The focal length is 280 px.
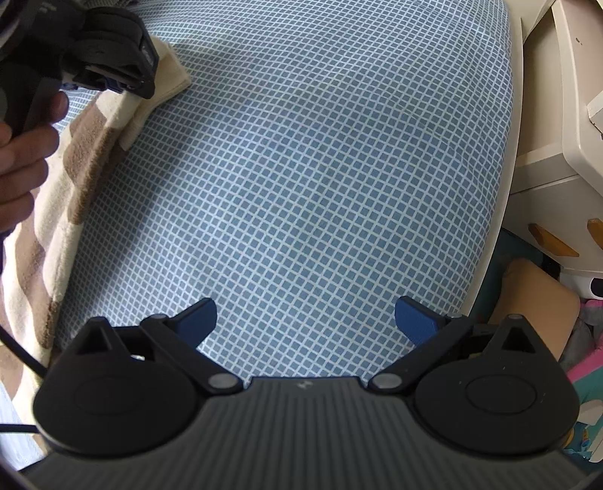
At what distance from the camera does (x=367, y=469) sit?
3.6 centimetres

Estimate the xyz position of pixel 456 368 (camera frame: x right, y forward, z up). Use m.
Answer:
(0.039, 0.060, -0.031)

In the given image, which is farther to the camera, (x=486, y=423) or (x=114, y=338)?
(x=114, y=338)

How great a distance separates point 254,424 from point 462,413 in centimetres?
4.4

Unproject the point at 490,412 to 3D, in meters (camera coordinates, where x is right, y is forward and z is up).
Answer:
(0.040, 0.044, -0.036)

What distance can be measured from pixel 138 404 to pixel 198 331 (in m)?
0.063

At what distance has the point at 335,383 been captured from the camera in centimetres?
6.0

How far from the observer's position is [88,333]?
0.069 m

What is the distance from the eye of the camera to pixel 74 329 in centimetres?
19.6

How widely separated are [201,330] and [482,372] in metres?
0.106

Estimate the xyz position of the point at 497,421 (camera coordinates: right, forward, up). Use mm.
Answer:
(40, 40, -37)

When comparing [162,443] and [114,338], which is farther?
[114,338]

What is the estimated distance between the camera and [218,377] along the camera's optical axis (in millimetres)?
61

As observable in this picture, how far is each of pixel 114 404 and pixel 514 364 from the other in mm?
101

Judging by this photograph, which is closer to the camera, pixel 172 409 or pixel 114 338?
pixel 172 409

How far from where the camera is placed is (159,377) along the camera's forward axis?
5.6 cm

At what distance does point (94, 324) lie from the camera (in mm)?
73

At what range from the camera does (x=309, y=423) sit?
48mm

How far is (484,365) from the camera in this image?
0.194ft

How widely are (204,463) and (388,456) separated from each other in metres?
0.033
